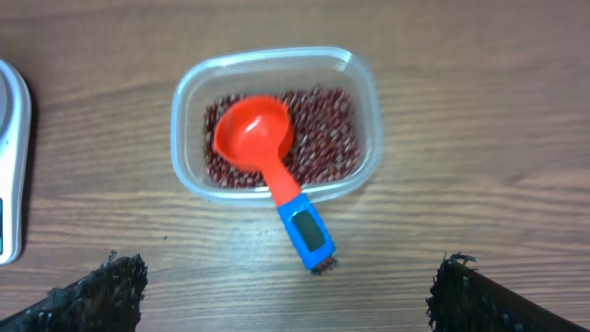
Input: right shift needed to reach the scale at [15, 98]?
Output: No
Input: Looking at the image, is the bowl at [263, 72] situated on the gripper's left or right?
Output: left
Input: Say whether the arm needs to shift left or right to align with the orange-red scoop.
Output: left
